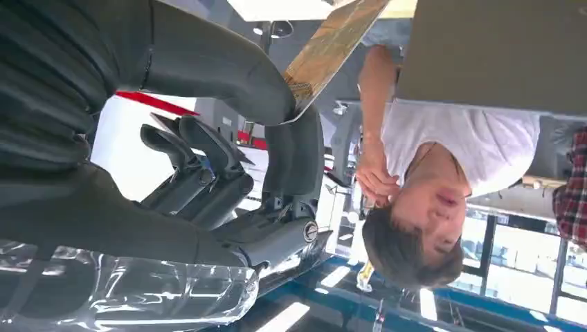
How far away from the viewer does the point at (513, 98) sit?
10.4 in
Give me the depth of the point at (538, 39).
11.2 in
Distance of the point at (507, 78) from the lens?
10.8 in
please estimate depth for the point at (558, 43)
10.9 in
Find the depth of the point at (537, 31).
11.3 in
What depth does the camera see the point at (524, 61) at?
10.9 in
